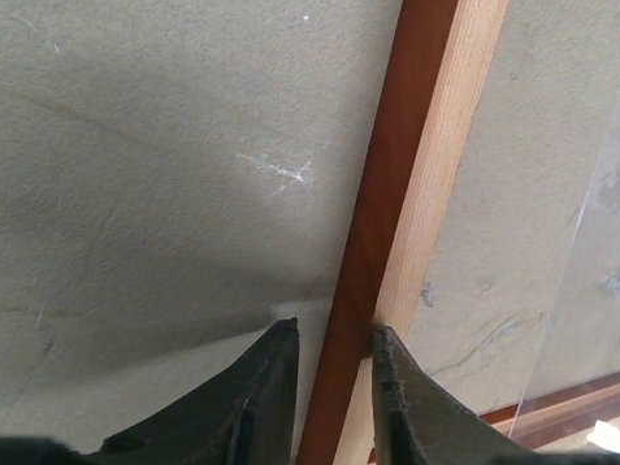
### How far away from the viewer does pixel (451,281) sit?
0.181 metres

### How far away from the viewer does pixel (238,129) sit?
0.125 metres

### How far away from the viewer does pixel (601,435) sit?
0.288 metres

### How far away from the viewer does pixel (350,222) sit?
0.151 metres

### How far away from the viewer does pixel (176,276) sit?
0.136 metres

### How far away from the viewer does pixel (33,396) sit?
0.134 metres

